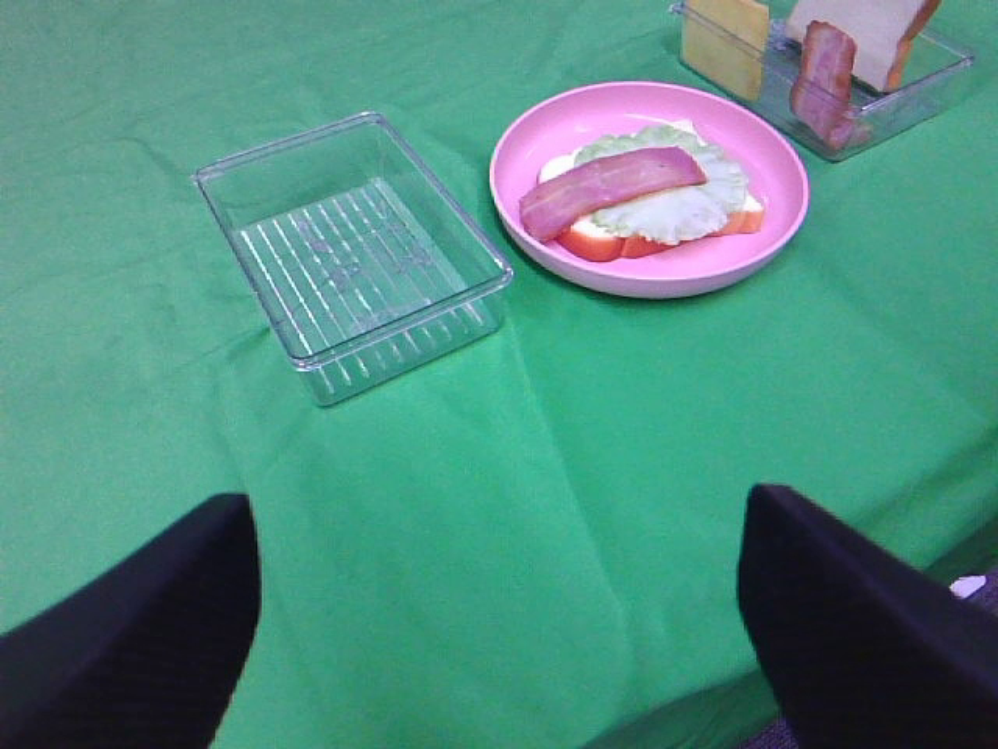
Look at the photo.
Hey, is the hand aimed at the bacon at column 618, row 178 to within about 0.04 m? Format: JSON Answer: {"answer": false}
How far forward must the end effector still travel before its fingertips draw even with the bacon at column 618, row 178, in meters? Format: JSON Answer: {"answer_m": 0.412}
